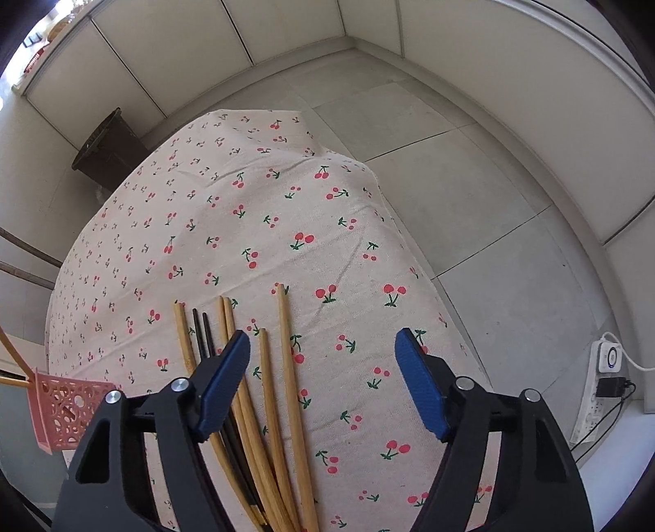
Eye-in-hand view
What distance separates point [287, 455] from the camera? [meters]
0.130
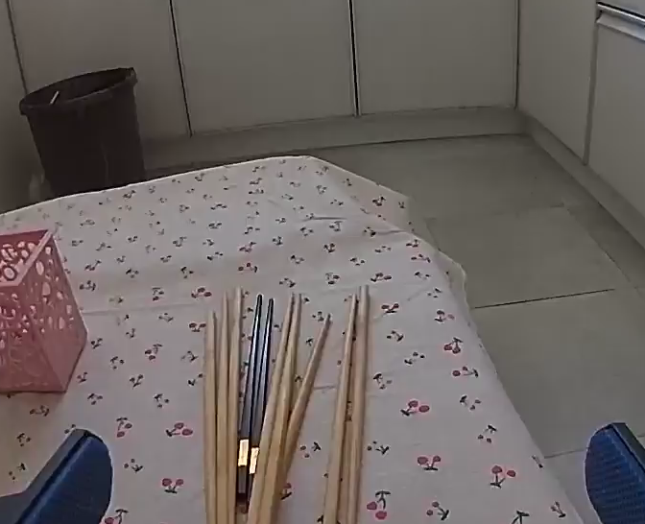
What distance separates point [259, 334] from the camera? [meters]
0.444
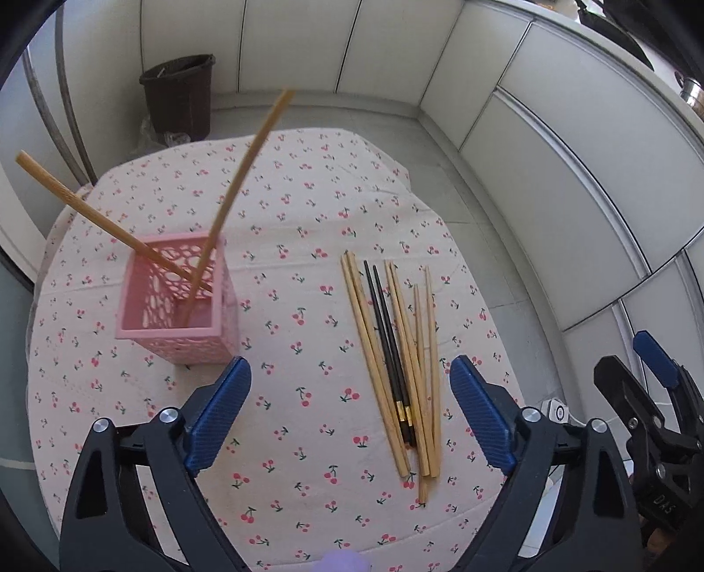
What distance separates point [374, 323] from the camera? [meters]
0.280
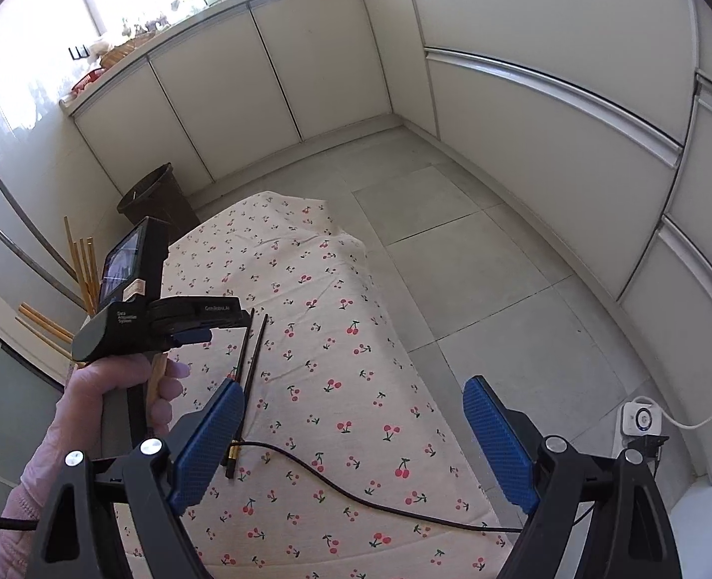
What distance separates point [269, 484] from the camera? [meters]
0.238
